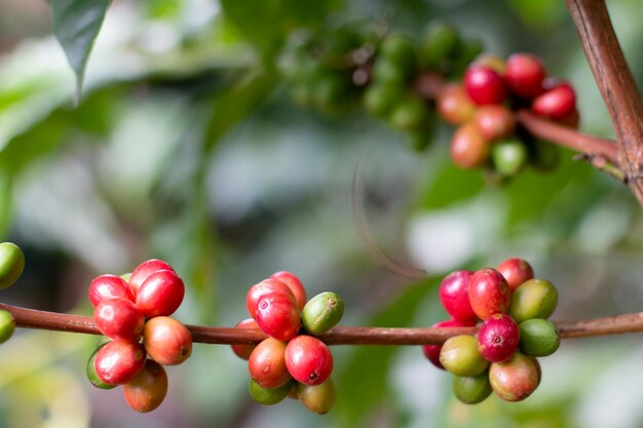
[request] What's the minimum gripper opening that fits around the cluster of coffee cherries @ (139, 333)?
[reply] About 1.0 inches across.
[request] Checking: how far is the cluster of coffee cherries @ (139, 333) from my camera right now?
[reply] Maybe 13.1 inches.
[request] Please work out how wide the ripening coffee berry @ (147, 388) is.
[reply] Around 0.5 inches, I'd say.
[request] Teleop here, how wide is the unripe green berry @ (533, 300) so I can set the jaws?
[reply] The unripe green berry @ (533, 300): about 0.5 inches.
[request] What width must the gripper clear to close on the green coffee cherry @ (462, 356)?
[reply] 0.5 inches or so.
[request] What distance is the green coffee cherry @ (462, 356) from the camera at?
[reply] Somewhere near 14.1 inches.
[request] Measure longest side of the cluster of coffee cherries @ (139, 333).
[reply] close to 1.5 inches
